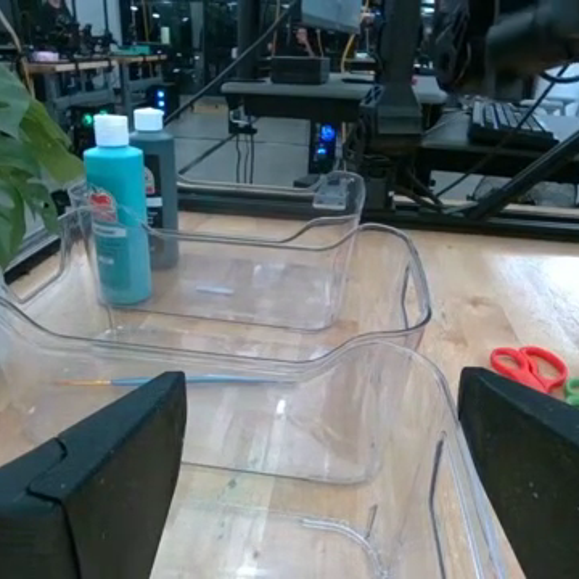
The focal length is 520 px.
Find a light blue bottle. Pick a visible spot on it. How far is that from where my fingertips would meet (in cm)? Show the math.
Where the fingertips would meet: pixel (319, 385), depth ~ 11.0 cm
Light blue bottle: pixel (114, 168), depth ~ 43.2 cm
Ahead = object depth - fingertip depth = 43.2 - 11.0 = 32.2 cm
Right of the fingertips ~ -14.0 cm
Down from the fingertips ~ -12.4 cm
Distance = sqrt(ahead**2 + right**2 + down**2) = sqrt(32.2**2 + (-14.0)**2 + (-12.4)**2) = 37.2 cm
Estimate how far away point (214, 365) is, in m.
0.264
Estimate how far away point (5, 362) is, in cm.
31.0
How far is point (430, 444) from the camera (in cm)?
33.8
